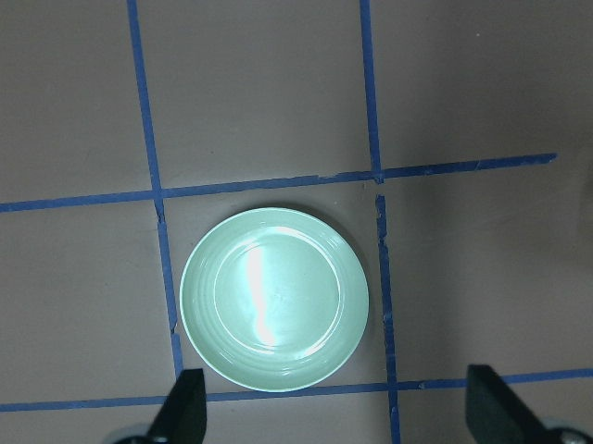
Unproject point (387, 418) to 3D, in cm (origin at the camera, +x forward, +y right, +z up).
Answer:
(49.2, 10.0, -22.7)

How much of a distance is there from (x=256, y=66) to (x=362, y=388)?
376 mm

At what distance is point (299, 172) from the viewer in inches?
18.24

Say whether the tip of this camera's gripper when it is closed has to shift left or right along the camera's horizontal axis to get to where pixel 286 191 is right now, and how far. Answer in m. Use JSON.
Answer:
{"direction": "left", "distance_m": 0.027}

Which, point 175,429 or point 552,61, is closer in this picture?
point 175,429

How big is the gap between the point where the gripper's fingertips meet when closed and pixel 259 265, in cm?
32.0

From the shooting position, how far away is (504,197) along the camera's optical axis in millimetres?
456

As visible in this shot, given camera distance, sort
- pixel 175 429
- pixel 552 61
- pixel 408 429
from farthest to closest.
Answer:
pixel 408 429 → pixel 552 61 → pixel 175 429

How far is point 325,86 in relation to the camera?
1.479 feet

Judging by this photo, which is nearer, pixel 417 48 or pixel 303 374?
pixel 417 48

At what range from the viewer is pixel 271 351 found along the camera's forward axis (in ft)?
1.59

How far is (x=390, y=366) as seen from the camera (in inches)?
19.10

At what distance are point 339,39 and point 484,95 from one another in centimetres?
16.1

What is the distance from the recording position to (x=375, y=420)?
1.619 ft

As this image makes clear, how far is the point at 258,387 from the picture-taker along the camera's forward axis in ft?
1.56

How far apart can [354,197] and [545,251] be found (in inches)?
8.41

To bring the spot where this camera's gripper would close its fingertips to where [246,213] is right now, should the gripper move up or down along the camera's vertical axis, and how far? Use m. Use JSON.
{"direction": "up", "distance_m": 0.067}

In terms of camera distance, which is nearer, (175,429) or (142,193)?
(175,429)

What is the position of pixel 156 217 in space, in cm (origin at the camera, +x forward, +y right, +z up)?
(47.7, -16.1, 0.4)

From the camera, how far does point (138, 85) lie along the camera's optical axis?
1.509 feet

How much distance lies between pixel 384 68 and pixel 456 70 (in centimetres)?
7.3

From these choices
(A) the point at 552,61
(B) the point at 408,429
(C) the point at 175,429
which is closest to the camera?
(C) the point at 175,429

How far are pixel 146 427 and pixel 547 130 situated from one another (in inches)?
22.01

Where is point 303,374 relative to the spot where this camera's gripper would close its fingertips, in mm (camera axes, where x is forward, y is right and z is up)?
(318, -9, -113)

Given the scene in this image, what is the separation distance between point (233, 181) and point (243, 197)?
20mm

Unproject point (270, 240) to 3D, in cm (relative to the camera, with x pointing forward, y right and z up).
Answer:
(47.1, -3.3, -2.1)

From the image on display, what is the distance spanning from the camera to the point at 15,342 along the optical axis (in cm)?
50.3
